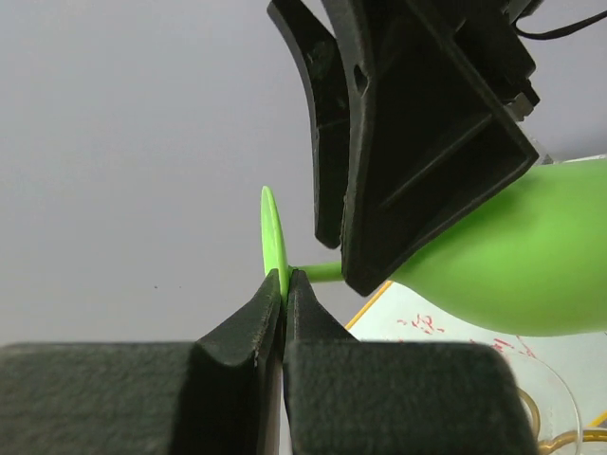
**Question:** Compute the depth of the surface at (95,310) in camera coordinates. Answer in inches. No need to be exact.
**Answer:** 18 in

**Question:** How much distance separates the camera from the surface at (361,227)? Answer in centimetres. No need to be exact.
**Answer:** 14 cm

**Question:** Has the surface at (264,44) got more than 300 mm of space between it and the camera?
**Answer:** Yep

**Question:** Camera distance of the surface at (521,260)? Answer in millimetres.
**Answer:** 135 mm

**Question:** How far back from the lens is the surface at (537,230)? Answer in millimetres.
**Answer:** 134 mm

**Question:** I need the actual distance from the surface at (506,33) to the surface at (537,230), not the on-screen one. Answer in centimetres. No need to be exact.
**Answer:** 7 cm

